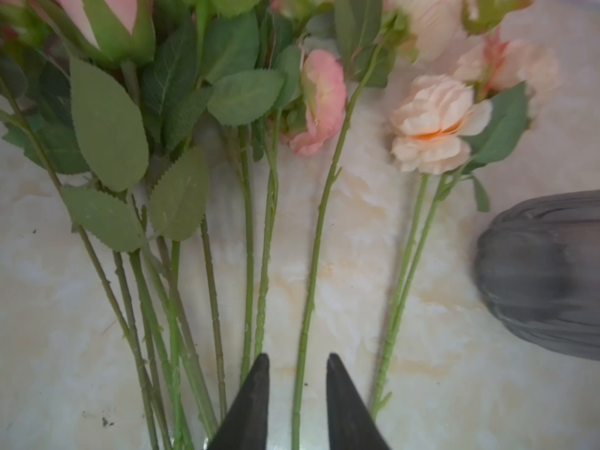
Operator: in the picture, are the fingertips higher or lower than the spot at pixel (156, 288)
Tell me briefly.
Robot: In the picture, the fingertips appear lower than the spot at pixel (156, 288).
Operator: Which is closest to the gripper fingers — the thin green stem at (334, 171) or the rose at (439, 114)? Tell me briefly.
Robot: The nearer one: the thin green stem.
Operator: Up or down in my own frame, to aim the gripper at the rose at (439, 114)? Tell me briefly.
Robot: It's up.
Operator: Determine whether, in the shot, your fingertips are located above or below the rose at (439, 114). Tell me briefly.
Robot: The fingertips appear below the rose at (439, 114) in the shot.
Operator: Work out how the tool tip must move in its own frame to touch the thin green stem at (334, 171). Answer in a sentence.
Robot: The gripper should go 3.2 cm right, 3.4 cm up and 13.5 cm forward.
